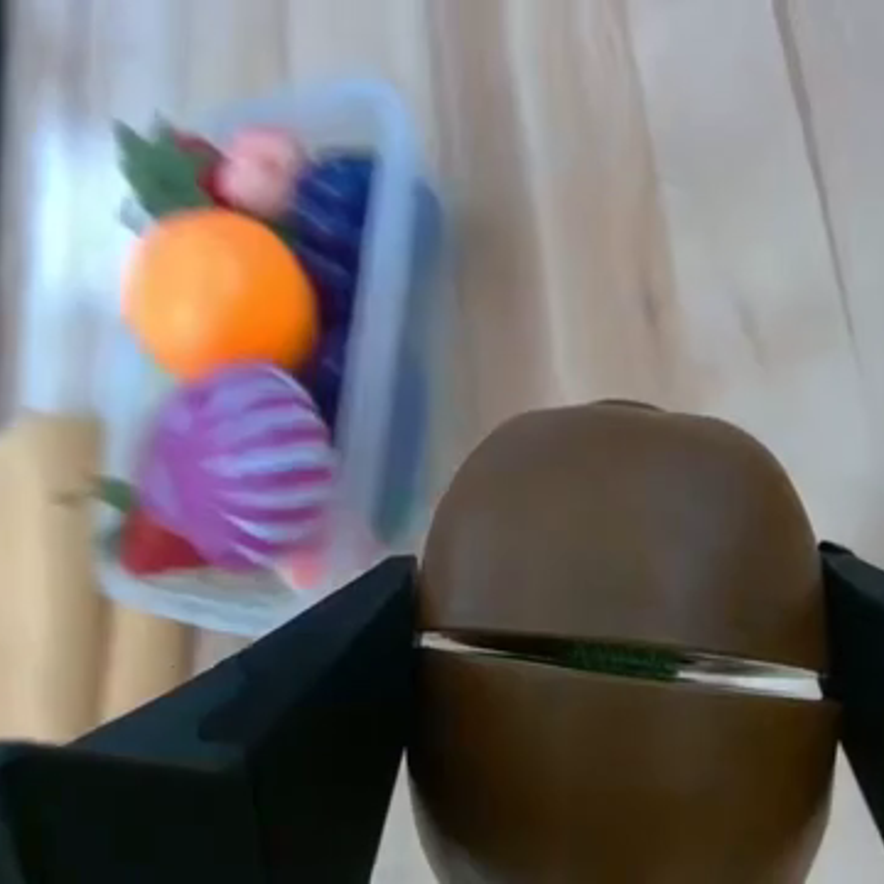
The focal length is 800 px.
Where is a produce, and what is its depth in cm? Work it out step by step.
Pixel: (219, 298)
Edges: (123, 301), (309, 283)
Size in the image = sqrt((309 - 123)^2 + (301 - 283)^2) = 187 px
Physical size ≈ 5.2 cm
Distance = focal length * physical size / size in the image = 800 * 5.2 / 187 = 22.2 cm
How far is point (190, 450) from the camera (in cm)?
19.6
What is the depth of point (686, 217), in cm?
23.7
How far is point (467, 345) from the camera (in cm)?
27.1
